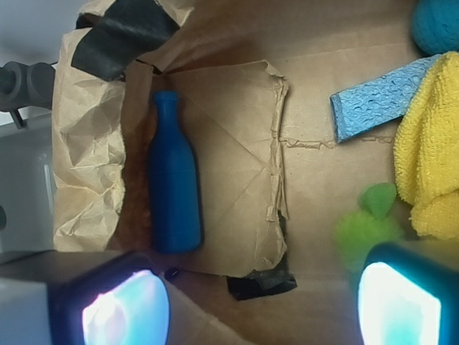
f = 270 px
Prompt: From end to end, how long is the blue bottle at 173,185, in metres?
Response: roughly 0.110 m

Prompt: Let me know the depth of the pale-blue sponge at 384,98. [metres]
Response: roughly 0.152 m

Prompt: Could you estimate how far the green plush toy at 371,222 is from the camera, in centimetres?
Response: roughly 15.1 cm

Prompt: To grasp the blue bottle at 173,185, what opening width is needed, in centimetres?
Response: roughly 3.3 cm

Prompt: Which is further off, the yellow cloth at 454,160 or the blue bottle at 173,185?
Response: the blue bottle

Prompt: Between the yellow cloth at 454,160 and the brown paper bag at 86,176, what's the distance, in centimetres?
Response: roughly 16.4 cm

